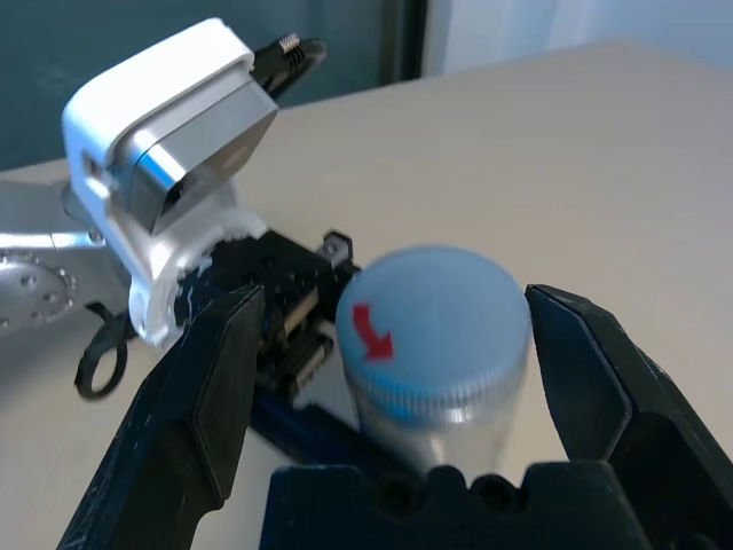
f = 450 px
Distance between pixel (134, 424) and pixel (308, 234) please
Measure in cm. A rough figure will do.
Answer:
34 centimeters
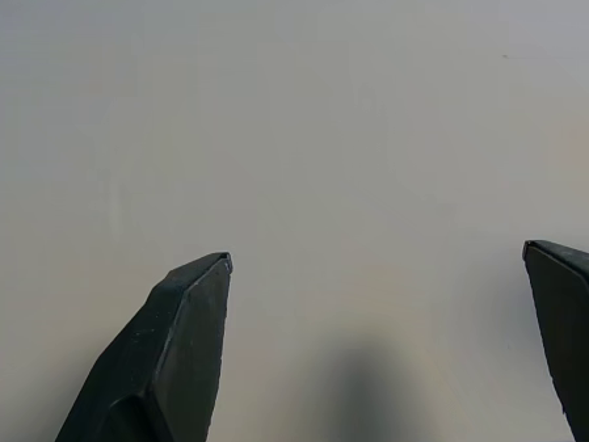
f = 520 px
Distance between pixel (535, 259) and pixel (154, 325) please
Measure in cm. A rough figure will do.
Answer:
8 centimeters
